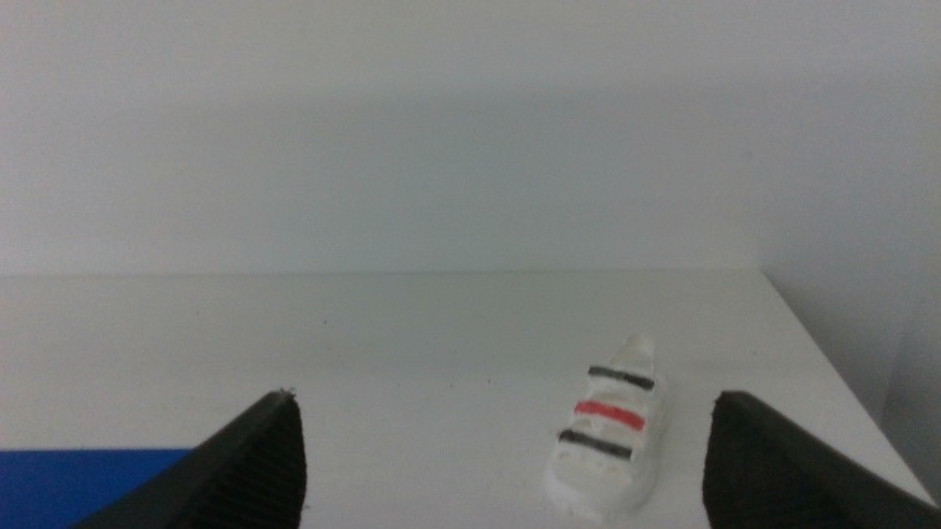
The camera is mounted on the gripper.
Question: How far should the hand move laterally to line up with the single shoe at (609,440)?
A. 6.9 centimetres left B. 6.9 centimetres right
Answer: B

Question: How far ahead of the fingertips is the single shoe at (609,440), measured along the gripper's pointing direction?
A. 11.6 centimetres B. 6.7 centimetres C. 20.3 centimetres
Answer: C

